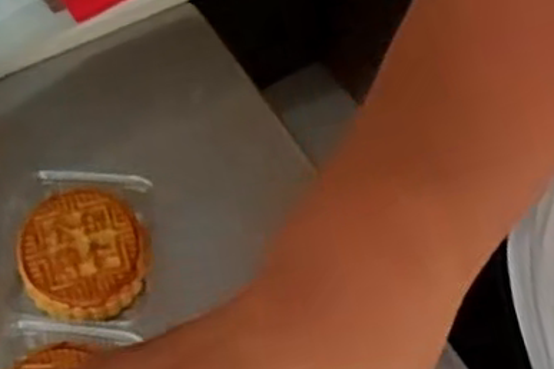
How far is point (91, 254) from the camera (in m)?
0.445
